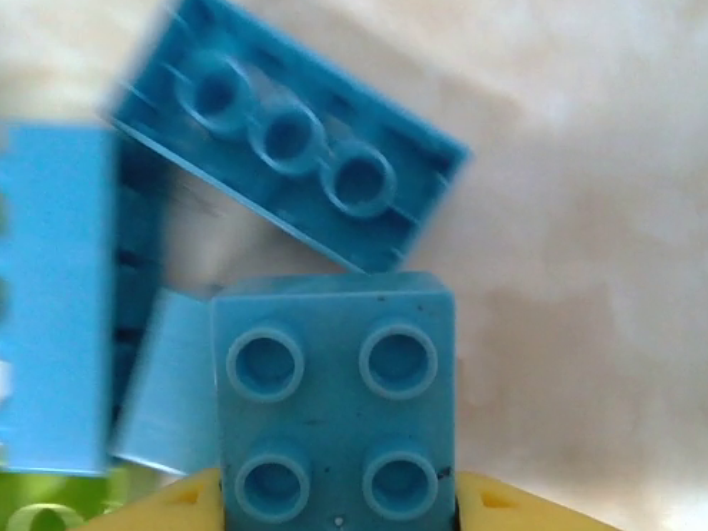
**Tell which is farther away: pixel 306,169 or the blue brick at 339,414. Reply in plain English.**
As for pixel 306,169 and the blue brick at 339,414, the farther away is pixel 306,169.

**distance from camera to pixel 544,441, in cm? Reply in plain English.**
Seen from the camera, pixel 544,441 lies at a depth of 13.1 cm.

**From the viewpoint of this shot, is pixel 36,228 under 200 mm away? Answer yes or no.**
yes

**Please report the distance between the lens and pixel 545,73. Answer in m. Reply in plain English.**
Pixel 545,73 appears at a camera distance of 0.131 m.

